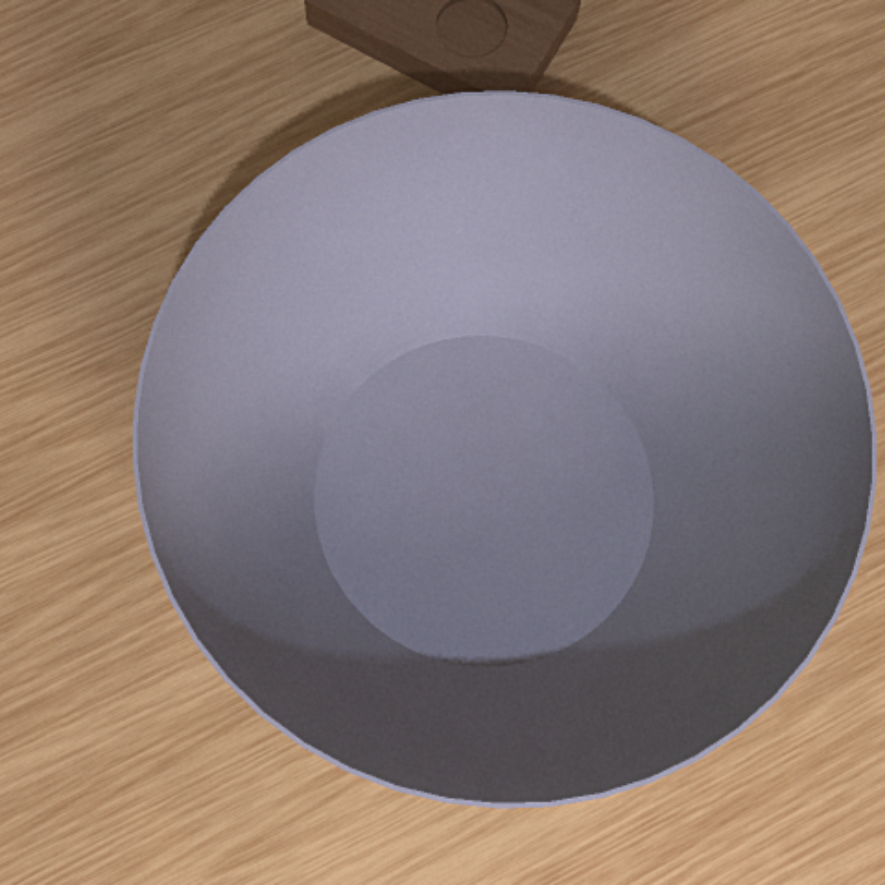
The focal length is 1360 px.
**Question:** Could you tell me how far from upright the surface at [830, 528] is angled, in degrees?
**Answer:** 16

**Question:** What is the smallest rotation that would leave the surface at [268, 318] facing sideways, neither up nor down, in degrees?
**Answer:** 28

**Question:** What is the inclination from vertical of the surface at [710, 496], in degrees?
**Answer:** 35

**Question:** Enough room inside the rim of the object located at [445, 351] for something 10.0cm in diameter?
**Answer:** Yes.

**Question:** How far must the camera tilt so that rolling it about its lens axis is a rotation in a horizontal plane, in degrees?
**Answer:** 15

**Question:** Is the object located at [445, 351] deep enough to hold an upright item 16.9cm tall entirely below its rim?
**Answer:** No.

